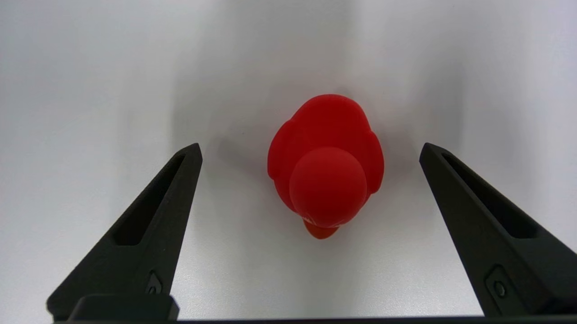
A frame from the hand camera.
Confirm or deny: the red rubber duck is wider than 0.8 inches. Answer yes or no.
Yes
